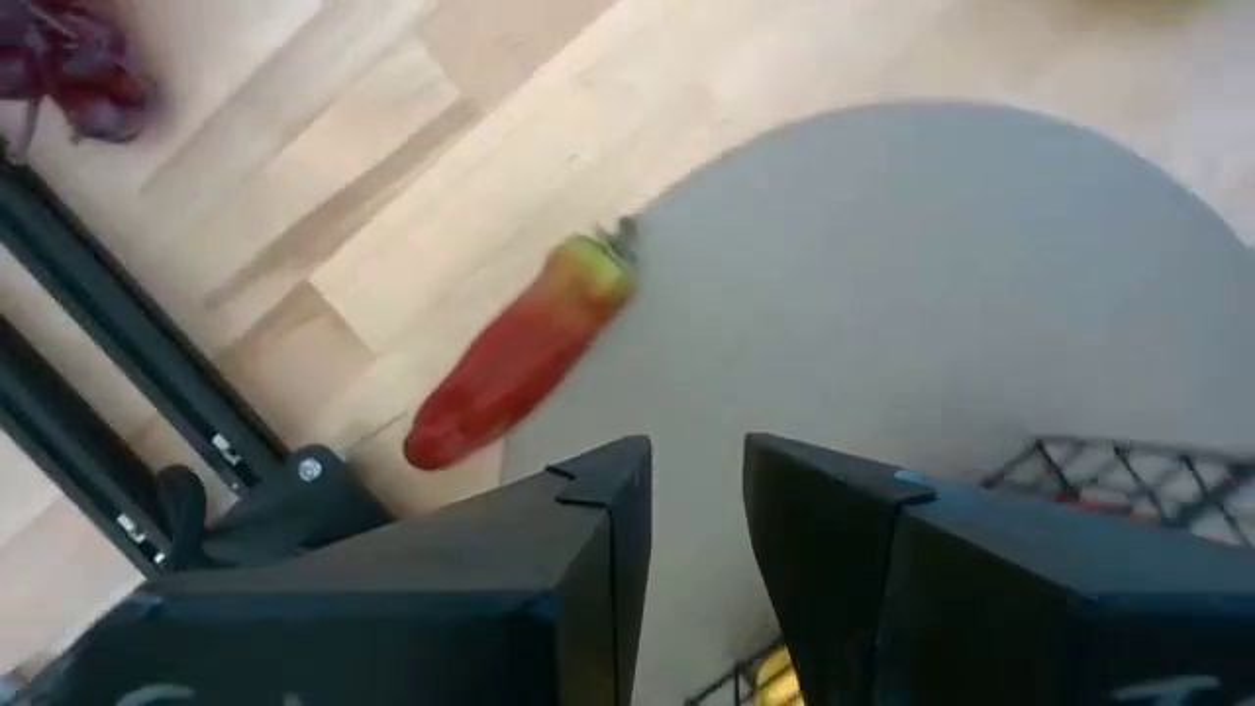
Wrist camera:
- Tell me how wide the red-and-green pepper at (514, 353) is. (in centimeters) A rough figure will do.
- roughly 4 centimeters
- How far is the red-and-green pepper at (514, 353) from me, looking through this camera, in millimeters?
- Depth: 258 millimeters.
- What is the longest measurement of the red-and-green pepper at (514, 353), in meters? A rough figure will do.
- Approximately 0.14 meters.
